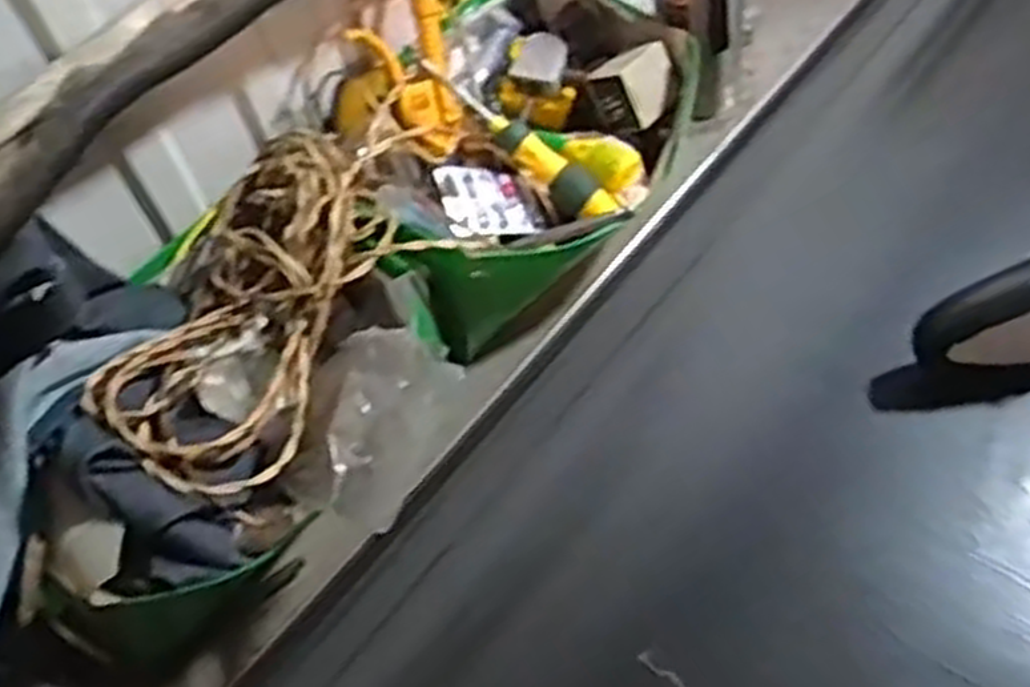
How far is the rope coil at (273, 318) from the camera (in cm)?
77.4
